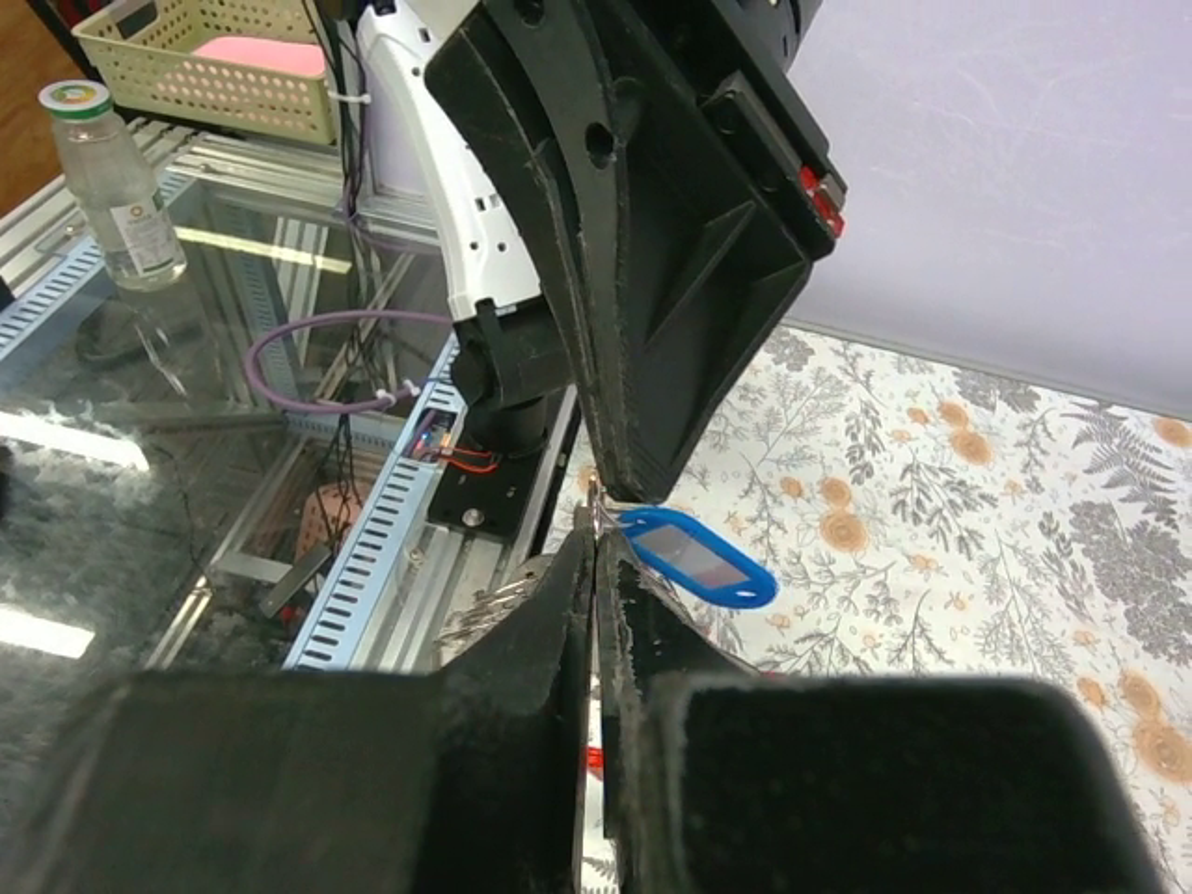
Check whether the width of the bottle is under 2.6 cm.
(1) Yes
(2) No
2
What is the depth value of the basket?
(1) 126.8 cm
(2) 86.6 cm
2
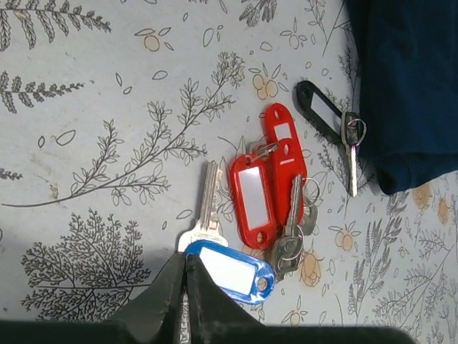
What is the depth value of the red tag near (249,178)?
(1) 29.7 cm
(2) 51.4 cm
(3) 17.2 cm
3
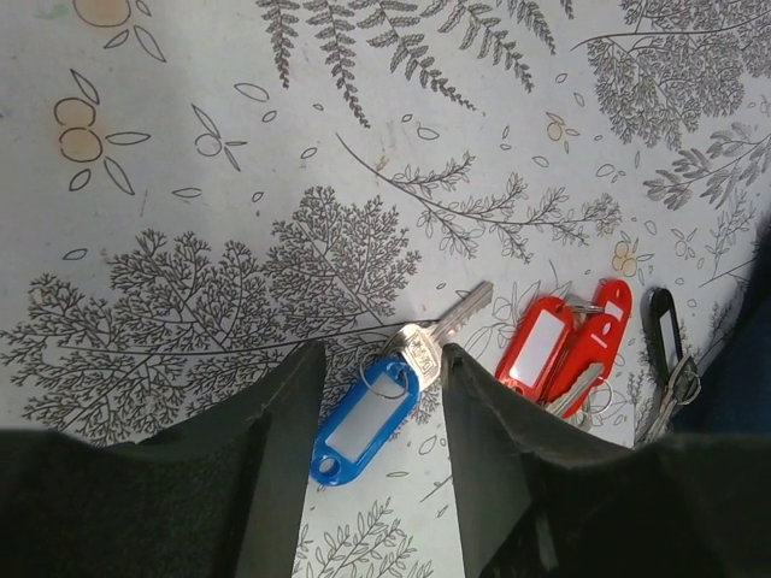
What is the depth value of the blue-tagged key?
(1) 33.7 cm
(2) 71.0 cm
(3) 149.7 cm
(4) 16.0 cm
4
